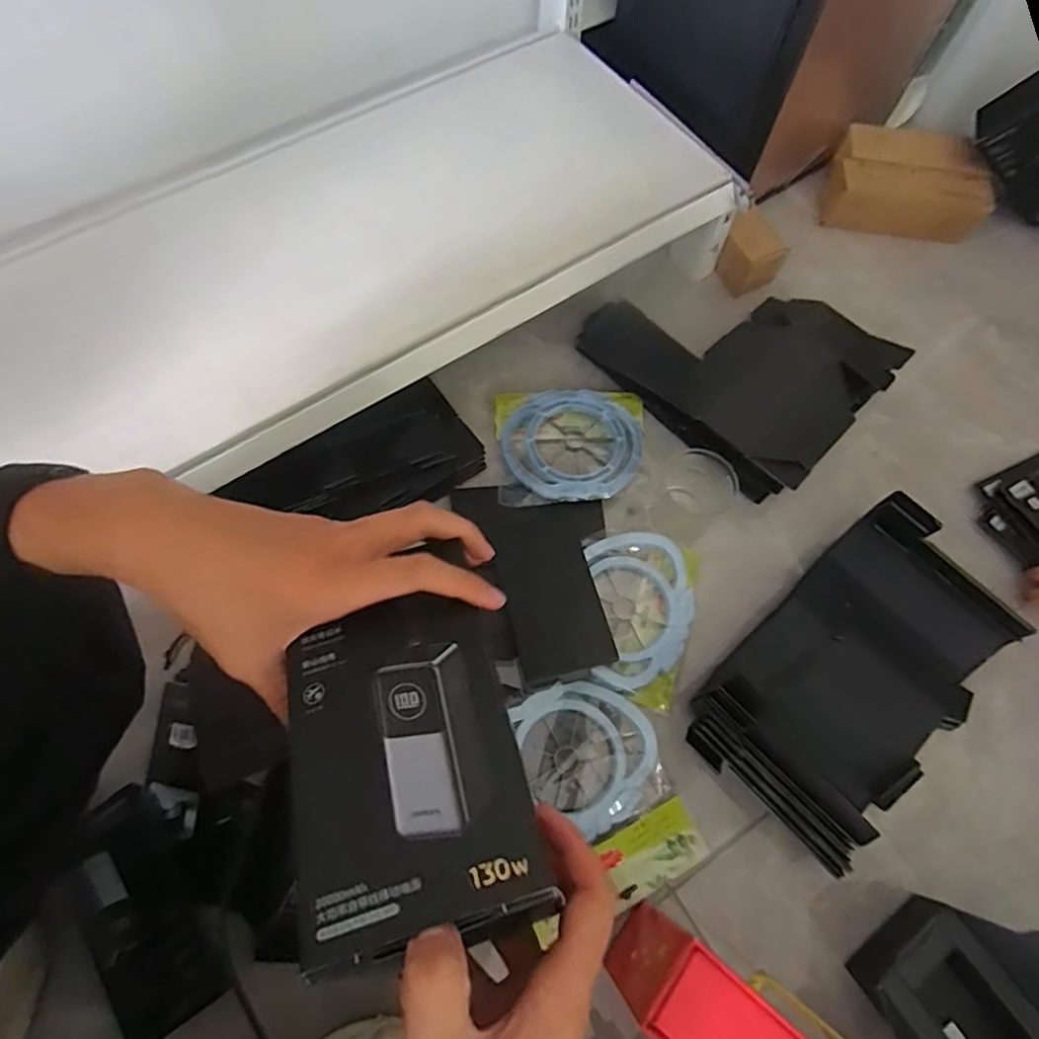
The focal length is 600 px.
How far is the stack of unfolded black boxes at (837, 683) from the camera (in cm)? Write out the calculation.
Edge pixels: (938, 521), (715, 772)
Physical size: about 33.5 cm
Size in pixels = sqrt((938 - 715)^2 + (772 - 521)^2) = 336 px
Distance from the camera = focal length * physical size / size in pixels = 600 * 33.5 / 336 = 59.8 cm
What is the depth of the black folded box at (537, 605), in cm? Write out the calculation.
Edge pixels: (536, 506), (535, 688)
Physical size: about 19.6 cm
Size in pixels = sqrt((536 - 535)^2 + (688 - 506)^2) = 182 px
Distance from the camera = focal length * physical size / size in pixels = 600 * 19.6 / 182 = 64.6 cm
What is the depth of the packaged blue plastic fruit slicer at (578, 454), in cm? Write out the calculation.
Edge pixels: (497, 443), (643, 443)
Physical size: about 17.4 cm
Size in pixels = 643 - 497 = 146 px
Distance from the camera = focal length * physical size / size in pixels = 600 * 17.4 / 146 = 71.5 cm
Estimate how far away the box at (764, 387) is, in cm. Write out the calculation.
Edge pixels: (601, 305), (805, 480)
Physical size: about 33.5 cm
Size in pixels = sqrt((805 - 601)^2 + (480 - 305)^2) = 269 px
Distance from the camera = focal length * physical size / size in pixels = 600 * 33.5 / 269 = 74.7 cm
